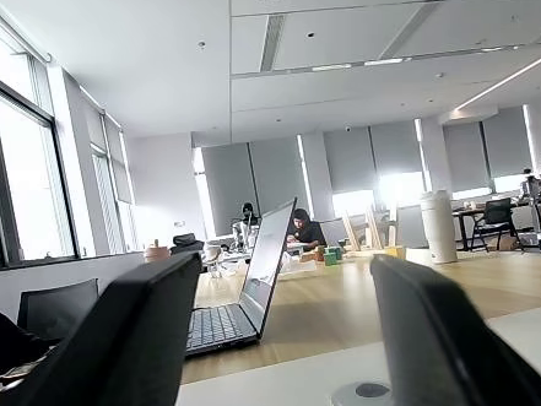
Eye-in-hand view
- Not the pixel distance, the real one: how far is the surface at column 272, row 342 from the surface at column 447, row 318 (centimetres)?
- 48.2 centimetres.
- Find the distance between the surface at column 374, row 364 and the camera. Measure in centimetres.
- 35.1 centimetres.
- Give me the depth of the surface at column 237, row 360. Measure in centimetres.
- 46.4 centimetres.
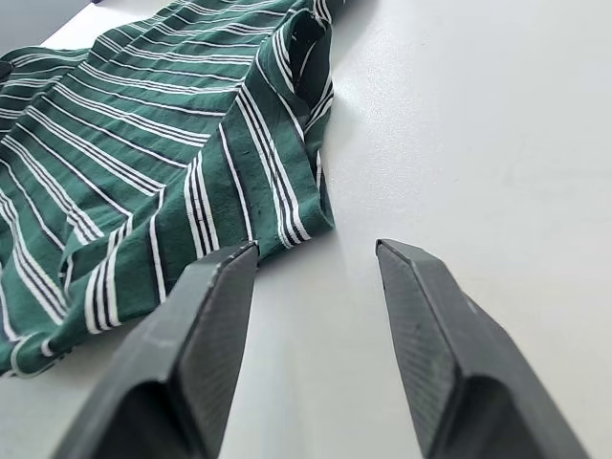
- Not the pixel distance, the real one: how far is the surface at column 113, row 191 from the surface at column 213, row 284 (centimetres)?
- 17.1 centimetres.
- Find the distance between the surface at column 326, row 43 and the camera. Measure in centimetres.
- 16.0 centimetres.
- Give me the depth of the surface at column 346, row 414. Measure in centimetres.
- 9.9 centimetres.
